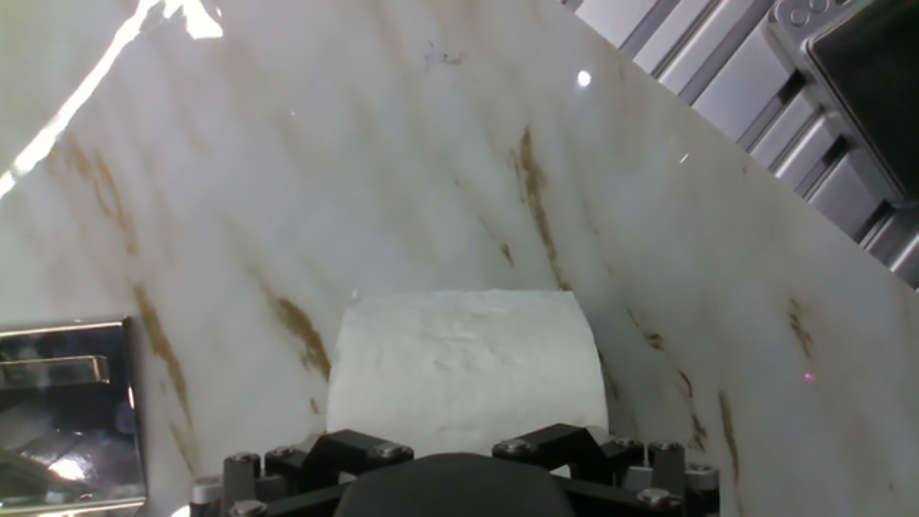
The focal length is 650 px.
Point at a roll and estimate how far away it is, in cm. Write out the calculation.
Pixel: (467, 358)
Opposite edges: (331, 375), (601, 369)
Size in pixels = sqrt((601 - 331)^2 + (375 - 369)^2) = 270 px
Real size: about 10.4 cm
Depth = focal length * real size / size in pixels = 650 * 10.4 / 270 = 25.0 cm
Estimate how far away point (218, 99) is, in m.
0.339
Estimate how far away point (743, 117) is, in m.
0.344
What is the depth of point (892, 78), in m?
0.329
